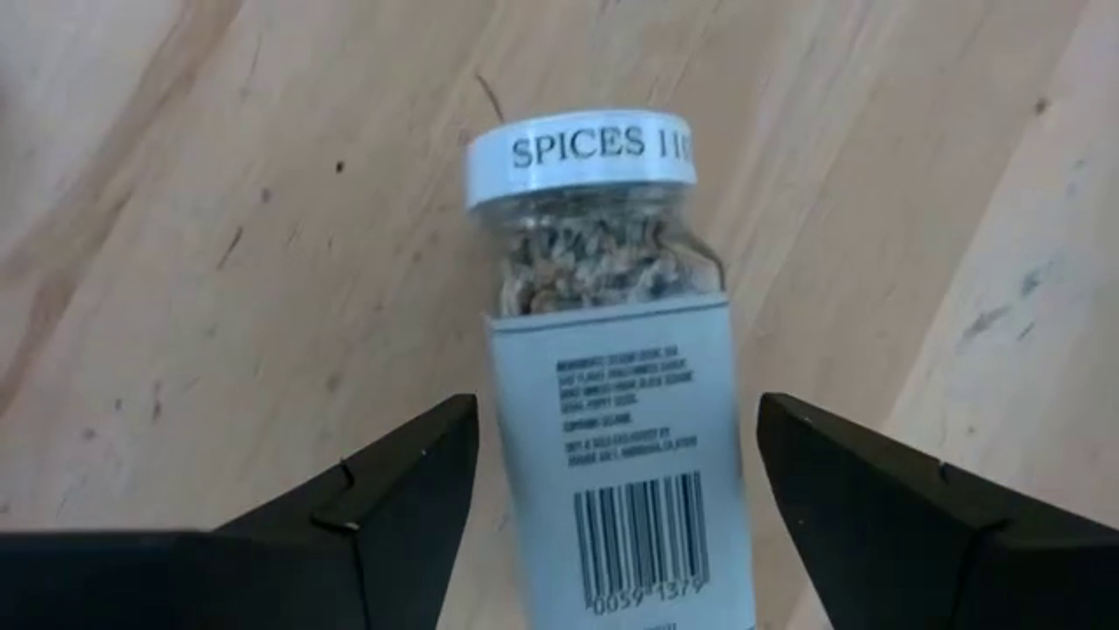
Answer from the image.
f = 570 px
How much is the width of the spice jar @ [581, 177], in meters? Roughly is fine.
0.04 meters
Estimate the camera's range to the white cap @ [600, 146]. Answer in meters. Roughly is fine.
0.09 meters
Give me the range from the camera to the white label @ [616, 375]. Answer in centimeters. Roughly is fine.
9 centimeters
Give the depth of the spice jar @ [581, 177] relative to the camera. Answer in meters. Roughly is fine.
0.09 meters
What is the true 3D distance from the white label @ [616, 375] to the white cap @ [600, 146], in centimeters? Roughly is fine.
4 centimeters
